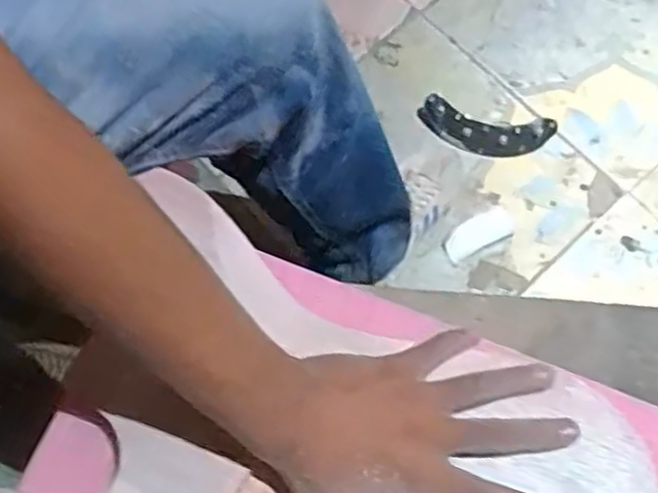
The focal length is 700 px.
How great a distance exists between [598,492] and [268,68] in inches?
13.69

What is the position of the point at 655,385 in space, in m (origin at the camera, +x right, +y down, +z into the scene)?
(0.227, 0.097, 0.484)

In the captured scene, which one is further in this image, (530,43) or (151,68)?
(530,43)

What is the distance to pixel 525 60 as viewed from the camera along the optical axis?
39.79 inches

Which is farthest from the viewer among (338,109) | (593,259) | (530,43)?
(530,43)

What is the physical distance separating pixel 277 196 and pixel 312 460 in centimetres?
29.3

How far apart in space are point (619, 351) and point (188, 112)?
1.131 feet

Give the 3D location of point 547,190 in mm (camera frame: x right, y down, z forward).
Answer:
(299, -76, 952)

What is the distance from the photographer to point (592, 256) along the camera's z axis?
930 mm

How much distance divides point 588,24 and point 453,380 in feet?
2.527

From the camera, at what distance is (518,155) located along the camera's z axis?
3.175 feet

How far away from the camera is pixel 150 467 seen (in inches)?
17.25

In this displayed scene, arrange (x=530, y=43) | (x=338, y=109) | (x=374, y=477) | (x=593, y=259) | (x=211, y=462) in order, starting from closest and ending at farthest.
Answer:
(x=374, y=477) → (x=211, y=462) → (x=338, y=109) → (x=593, y=259) → (x=530, y=43)

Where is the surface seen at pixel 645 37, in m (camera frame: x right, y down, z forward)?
(0.456, -0.301, 1.001)

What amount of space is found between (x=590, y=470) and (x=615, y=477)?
1.5 cm

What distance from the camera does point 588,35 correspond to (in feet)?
3.324

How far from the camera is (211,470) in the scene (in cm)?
43.6

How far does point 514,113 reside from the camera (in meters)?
0.980

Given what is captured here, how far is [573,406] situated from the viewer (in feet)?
1.407

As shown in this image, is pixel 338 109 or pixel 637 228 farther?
pixel 637 228

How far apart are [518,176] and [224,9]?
598mm

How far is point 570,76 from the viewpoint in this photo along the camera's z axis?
3.296 feet

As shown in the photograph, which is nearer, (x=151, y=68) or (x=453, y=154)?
(x=151, y=68)
